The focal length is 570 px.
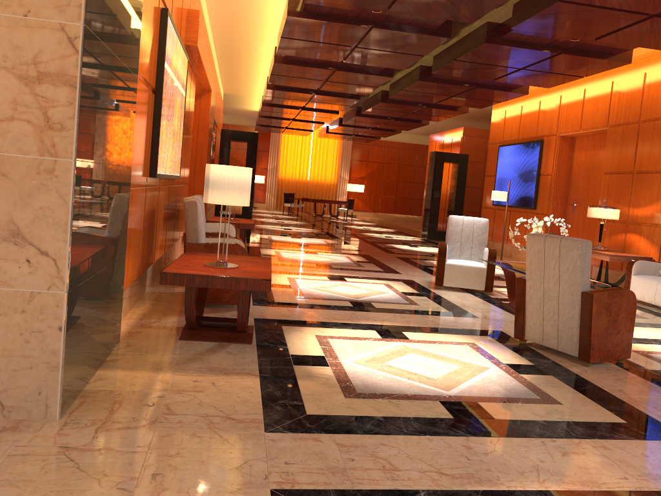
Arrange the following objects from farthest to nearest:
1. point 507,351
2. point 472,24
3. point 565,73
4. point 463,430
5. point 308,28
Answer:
point 472,24
point 565,73
point 308,28
point 507,351
point 463,430

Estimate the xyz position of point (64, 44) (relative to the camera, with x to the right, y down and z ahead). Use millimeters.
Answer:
(-1168, -792, 2514)

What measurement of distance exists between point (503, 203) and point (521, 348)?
9.05 meters

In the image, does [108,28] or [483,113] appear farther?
[483,113]

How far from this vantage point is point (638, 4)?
18.8 feet

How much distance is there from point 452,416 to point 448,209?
13850 millimetres

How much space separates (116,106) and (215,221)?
5.48 meters

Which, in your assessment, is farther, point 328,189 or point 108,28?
point 328,189

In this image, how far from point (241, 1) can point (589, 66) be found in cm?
564

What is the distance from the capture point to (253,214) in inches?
839

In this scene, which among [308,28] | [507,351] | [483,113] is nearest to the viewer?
[507,351]

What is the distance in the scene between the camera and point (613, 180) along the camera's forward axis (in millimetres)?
9549

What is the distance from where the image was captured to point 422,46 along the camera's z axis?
26.4ft

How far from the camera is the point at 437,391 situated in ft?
11.5

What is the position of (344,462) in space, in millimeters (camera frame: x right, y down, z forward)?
(60, 1024, 2474)

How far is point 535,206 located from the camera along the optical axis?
1194 cm

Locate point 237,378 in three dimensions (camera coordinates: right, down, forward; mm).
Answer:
(-554, 912, 3397)

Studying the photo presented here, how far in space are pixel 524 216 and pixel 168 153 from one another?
29.3 ft

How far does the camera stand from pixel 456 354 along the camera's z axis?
172 inches

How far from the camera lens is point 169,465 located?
231cm

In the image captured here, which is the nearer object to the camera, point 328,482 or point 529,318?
point 328,482

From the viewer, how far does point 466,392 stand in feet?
11.5

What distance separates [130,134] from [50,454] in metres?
2.09
